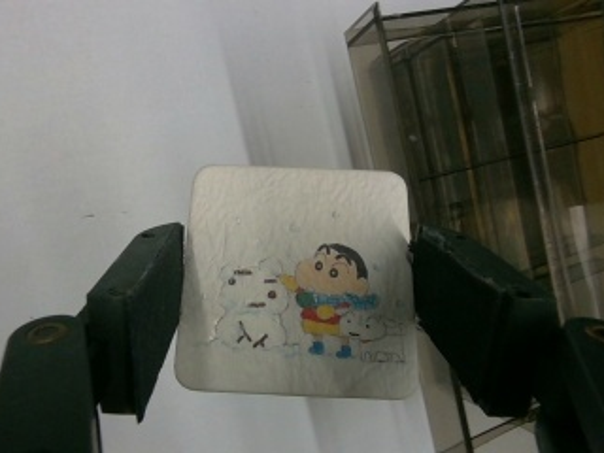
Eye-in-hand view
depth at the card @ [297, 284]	98 mm.
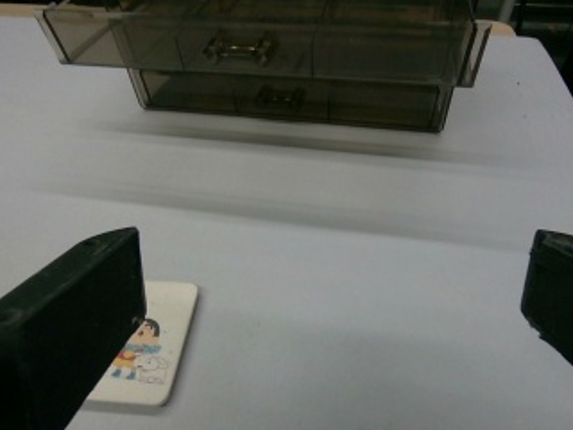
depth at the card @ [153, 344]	177 mm.
